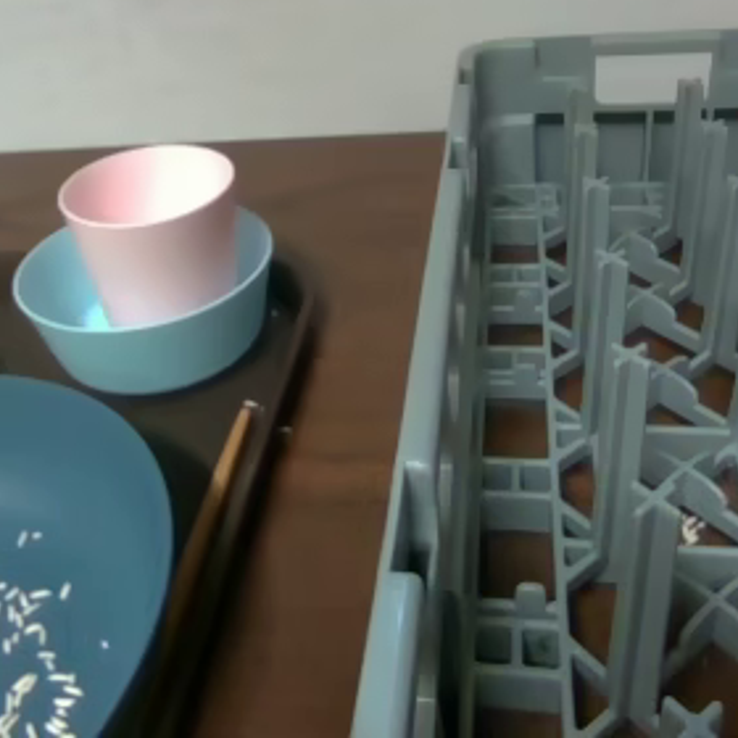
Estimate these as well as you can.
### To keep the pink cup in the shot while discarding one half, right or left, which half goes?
right

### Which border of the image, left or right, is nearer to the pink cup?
left

